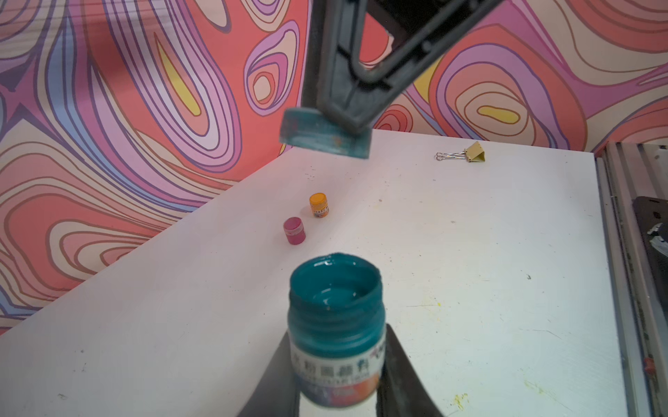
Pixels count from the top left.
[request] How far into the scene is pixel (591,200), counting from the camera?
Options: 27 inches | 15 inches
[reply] 15 inches
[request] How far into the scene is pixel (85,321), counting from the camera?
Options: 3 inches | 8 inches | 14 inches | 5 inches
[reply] 14 inches
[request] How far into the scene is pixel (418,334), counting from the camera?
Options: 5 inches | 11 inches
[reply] 11 inches
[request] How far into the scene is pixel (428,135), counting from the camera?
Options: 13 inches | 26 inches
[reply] 26 inches
